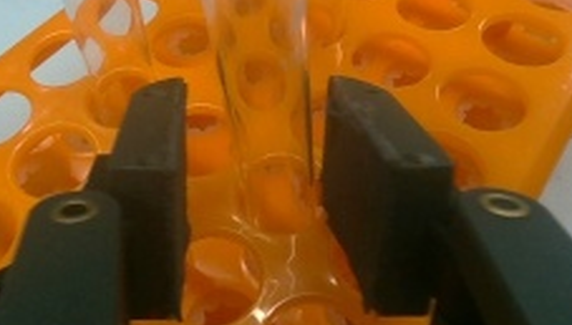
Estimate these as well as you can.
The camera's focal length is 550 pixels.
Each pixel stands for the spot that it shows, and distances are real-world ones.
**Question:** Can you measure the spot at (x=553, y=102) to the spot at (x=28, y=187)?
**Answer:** 115 mm

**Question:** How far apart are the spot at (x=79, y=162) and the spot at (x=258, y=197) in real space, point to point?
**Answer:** 42 mm

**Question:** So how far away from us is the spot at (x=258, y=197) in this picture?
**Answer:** 107 mm

